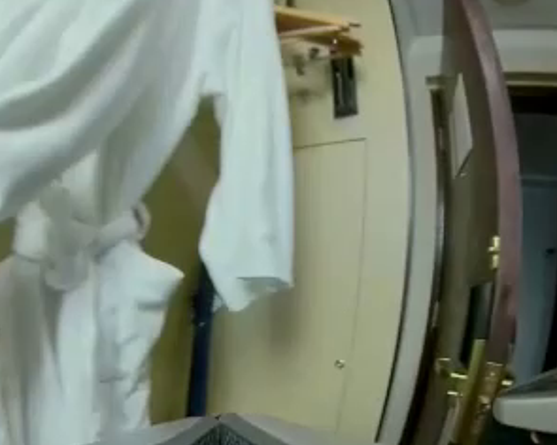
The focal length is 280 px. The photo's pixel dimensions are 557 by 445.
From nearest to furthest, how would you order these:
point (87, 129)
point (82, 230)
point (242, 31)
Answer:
point (87, 129) → point (82, 230) → point (242, 31)

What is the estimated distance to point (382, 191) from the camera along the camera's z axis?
66.2cm

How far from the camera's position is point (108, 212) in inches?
11.06

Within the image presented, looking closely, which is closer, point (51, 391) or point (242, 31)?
point (51, 391)

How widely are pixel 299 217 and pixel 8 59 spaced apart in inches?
26.39

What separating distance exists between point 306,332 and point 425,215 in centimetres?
79.5

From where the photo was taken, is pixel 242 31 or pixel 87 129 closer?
pixel 87 129

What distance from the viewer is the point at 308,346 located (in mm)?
683

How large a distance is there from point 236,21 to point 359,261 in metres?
0.53

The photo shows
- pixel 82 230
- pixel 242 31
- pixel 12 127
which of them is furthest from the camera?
pixel 242 31

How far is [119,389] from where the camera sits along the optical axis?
0.28 meters

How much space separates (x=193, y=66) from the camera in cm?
32.9

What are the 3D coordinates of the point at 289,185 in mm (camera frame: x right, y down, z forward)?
(13, -41, 324)

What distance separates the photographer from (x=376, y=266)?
641 mm

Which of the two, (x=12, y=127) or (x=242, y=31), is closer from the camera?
(x=12, y=127)

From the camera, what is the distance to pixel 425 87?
128.5 centimetres

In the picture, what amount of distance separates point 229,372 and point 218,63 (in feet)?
2.61

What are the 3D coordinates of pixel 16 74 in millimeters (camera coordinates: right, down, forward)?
(-168, -112, 138)

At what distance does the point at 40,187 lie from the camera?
16.5 cm

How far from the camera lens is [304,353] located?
684 millimetres

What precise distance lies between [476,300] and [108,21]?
72.1cm

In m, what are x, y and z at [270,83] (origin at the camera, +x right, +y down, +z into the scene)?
(-0.005, -0.166, 0.337)

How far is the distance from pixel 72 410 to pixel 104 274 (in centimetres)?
15.5
